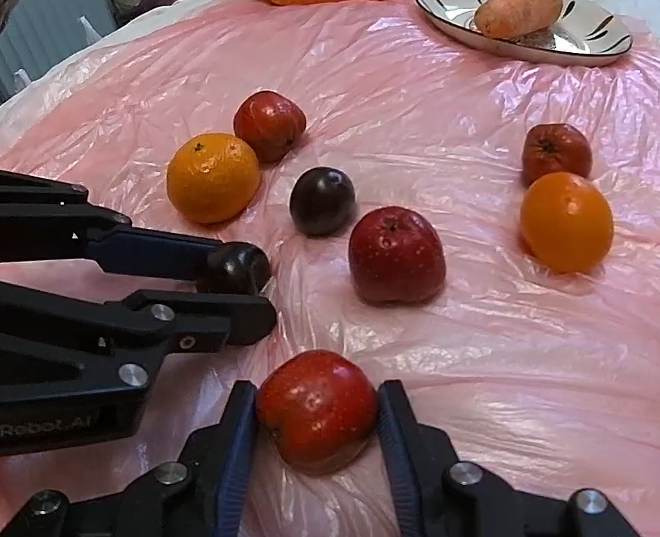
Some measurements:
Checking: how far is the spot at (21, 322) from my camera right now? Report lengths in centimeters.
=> 8.1
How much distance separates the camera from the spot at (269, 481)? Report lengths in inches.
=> 4.2
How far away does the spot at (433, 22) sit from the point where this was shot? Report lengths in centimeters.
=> 27.9
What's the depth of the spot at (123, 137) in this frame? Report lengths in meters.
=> 0.225
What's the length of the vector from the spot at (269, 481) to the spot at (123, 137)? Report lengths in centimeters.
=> 21.0
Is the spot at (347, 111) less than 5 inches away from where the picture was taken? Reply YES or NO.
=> NO.
